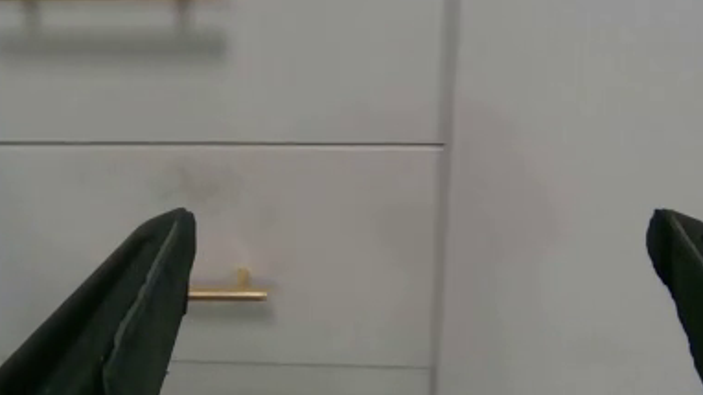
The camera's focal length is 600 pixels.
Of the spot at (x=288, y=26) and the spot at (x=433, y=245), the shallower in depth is the spot at (x=288, y=26).
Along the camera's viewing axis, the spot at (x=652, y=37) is 0.39 meters out.
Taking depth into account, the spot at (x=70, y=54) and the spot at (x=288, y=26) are 0.15 meters apart.
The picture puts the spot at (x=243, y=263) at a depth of 0.52 meters.
